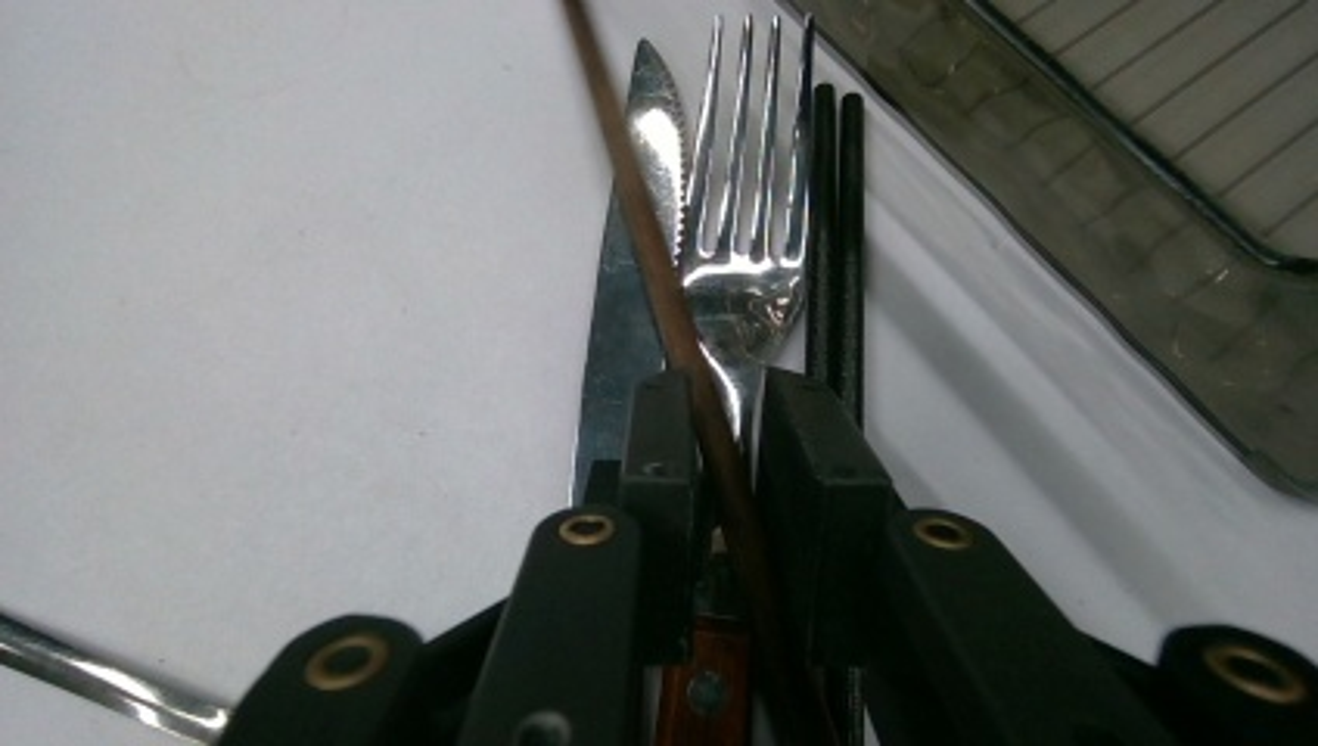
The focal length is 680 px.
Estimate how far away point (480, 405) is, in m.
0.121
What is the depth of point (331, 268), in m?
0.132
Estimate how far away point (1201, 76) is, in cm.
13.2
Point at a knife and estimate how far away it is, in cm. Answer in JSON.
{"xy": [623, 352], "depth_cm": 12.1}
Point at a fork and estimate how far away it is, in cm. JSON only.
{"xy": [744, 271], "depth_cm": 12.5}
